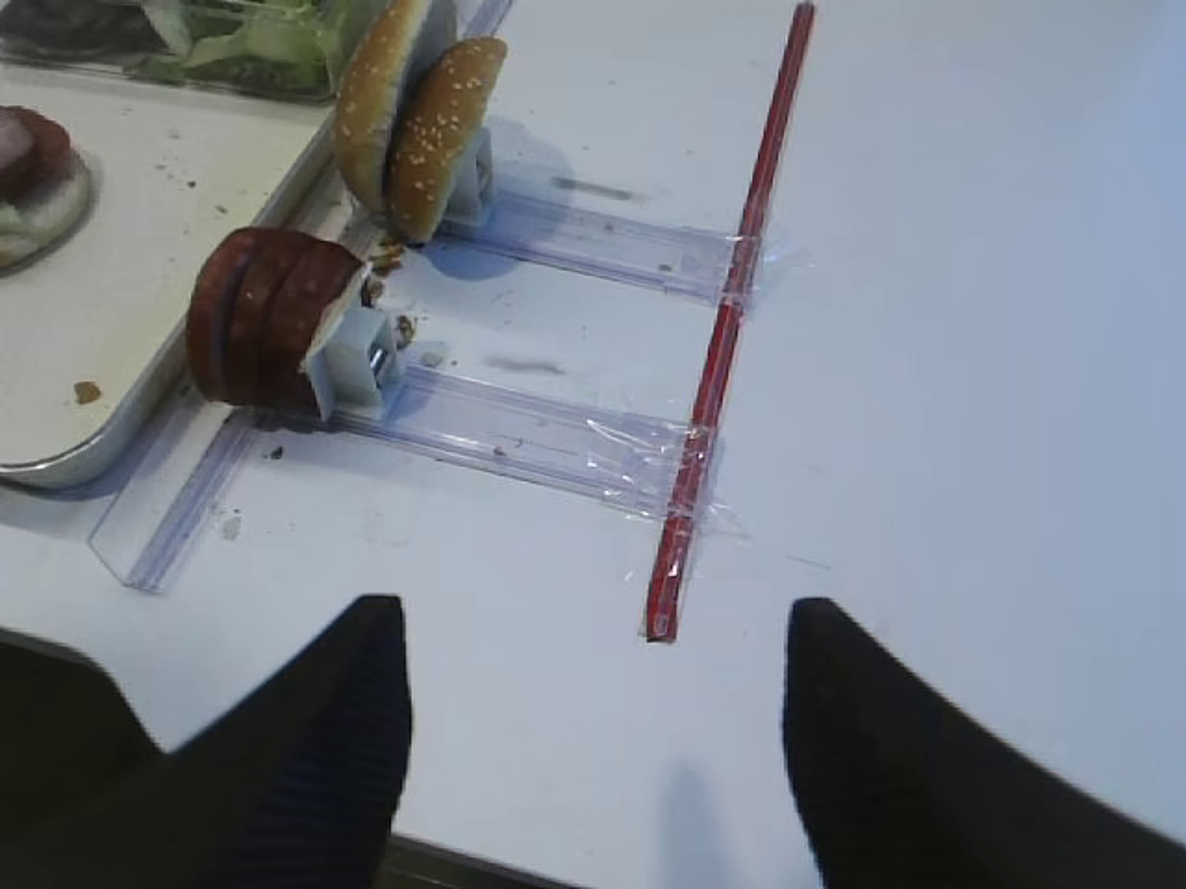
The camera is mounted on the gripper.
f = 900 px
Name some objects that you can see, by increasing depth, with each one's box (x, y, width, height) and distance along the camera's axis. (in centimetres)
1. red strip: [645, 2, 170, 641], 32.1 cm
2. sesame burger bun: [387, 37, 121, 207], 32.6 cm
3. sesame burger bun: [334, 0, 124, 213], 32.6 cm
4. clear plastic rail: [91, 367, 621, 226], 33.6 cm
5. white metal tray: [0, 65, 326, 422], 35.2 cm
6. sesame burger bun: [0, 107, 93, 163], 37.6 cm
7. brown sausage patty: [0, 107, 72, 93], 37.7 cm
8. clear plastic lettuce container: [0, 0, 387, 102], 43.1 cm

